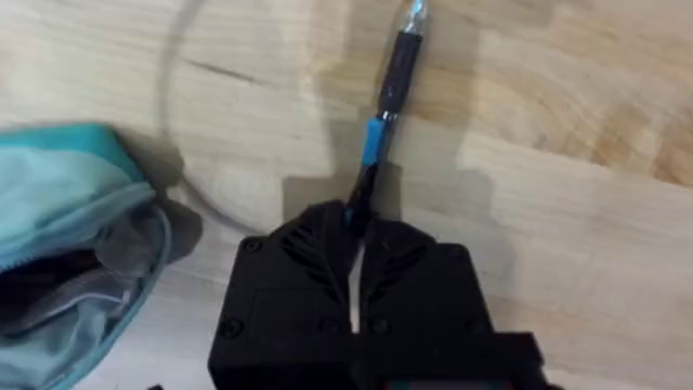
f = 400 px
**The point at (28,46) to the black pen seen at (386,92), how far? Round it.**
Close to 16 cm.

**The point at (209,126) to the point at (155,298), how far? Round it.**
Close to 11 cm.

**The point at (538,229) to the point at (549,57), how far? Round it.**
Close to 9 cm.

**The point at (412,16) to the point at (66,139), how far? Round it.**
Close to 16 cm.

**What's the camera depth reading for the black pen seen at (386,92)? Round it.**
It's about 18 cm away.

